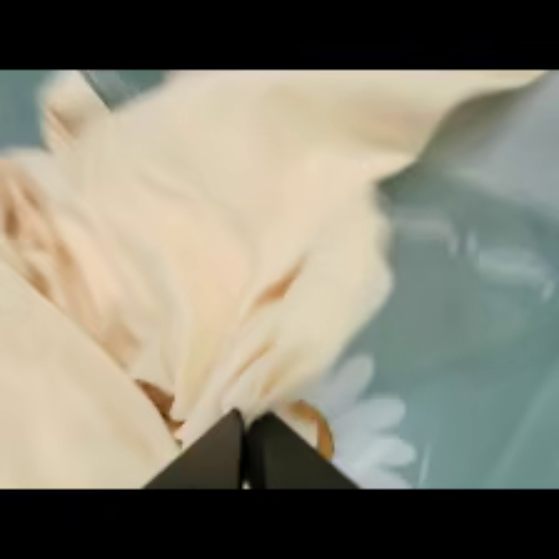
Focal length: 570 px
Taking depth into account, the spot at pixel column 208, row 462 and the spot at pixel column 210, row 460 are 0.2 centimeters apart.
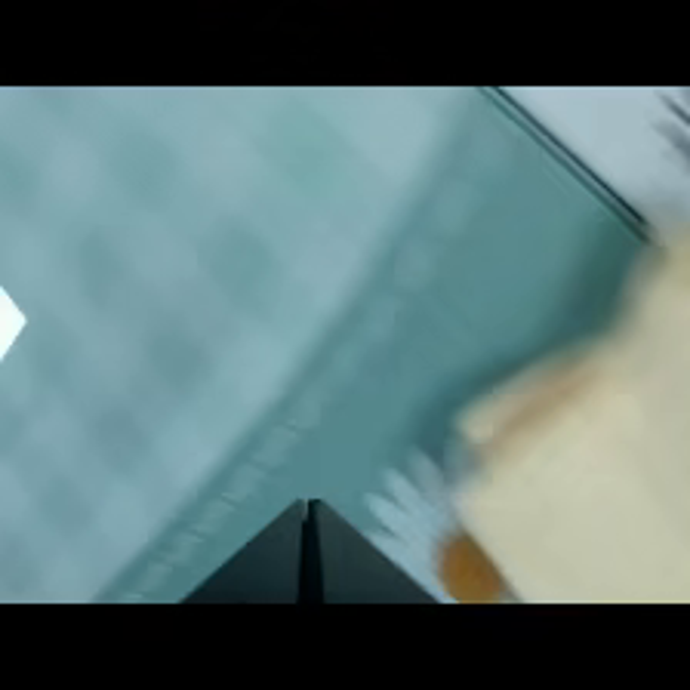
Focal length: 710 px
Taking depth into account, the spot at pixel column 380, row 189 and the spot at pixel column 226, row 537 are 24.0 centimeters apart.
